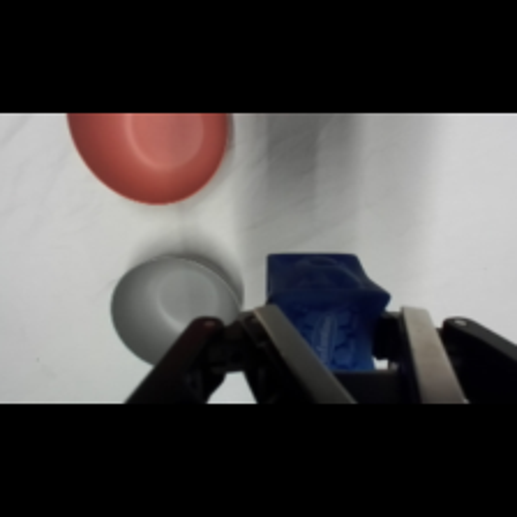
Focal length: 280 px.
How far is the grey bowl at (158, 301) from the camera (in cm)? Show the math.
True span ≈ 15.4 cm
Opposite edges: (119, 330), (218, 276)
Span in pixels = √((218 - 119)² + (330 - 276)²) = 113 px
Distance from the camera = focal length × true span / span in pixels = 280 × 15.4 / 113 = 38.2 cm
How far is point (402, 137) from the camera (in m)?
0.344
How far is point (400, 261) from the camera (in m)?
0.395
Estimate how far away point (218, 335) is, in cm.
10.6
